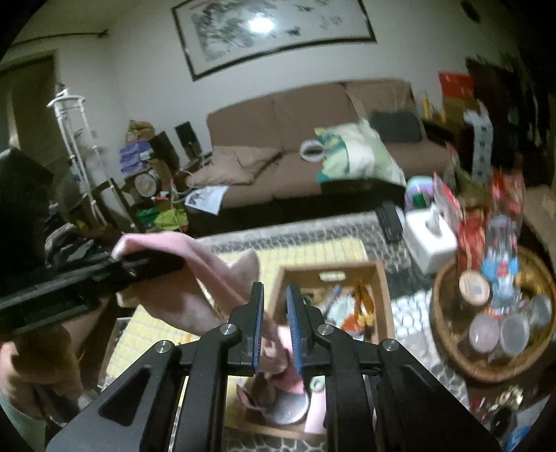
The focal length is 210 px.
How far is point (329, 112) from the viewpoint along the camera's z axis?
1413mm

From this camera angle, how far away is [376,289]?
1.360ft

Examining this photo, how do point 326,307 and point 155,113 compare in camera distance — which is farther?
point 155,113

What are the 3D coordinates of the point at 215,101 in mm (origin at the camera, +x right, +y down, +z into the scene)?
(-510, -1149, 1598)

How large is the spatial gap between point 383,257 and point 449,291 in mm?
218

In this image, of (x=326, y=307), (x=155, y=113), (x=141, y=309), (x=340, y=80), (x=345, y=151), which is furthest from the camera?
(x=155, y=113)

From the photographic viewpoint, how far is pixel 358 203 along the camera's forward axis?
113.1cm

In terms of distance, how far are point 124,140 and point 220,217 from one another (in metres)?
1.496

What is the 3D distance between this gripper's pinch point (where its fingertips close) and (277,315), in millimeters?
317

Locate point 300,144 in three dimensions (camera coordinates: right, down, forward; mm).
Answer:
(207, -663, 1543)

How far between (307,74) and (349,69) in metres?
0.371

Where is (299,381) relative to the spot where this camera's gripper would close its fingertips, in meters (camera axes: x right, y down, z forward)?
(0.040, 0.204, 0.150)

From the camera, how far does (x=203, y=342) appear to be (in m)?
0.070

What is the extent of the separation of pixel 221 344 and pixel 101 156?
224.7 cm

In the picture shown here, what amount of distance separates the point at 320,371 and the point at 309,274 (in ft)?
1.385

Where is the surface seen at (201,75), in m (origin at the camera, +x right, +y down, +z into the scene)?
(-0.645, -1.390, 1.476)

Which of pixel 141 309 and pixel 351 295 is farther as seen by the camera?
pixel 141 309

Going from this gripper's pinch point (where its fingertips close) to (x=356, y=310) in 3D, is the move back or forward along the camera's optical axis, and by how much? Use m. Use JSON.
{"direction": "forward", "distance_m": 0.254}

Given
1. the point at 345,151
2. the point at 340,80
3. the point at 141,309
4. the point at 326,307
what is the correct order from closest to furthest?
the point at 326,307 < the point at 141,309 < the point at 345,151 < the point at 340,80

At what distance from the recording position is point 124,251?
12.8 centimetres

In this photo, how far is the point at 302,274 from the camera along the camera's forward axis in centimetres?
48.6

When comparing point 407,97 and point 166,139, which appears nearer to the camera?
point 407,97

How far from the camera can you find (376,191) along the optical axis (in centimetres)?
107.2

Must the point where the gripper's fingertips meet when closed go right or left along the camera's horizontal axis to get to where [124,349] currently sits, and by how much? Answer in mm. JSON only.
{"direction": "left", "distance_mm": 460}

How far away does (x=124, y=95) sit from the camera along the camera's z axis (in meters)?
1.536

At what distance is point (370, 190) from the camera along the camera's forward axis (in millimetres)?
1076

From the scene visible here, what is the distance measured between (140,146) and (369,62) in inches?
85.31
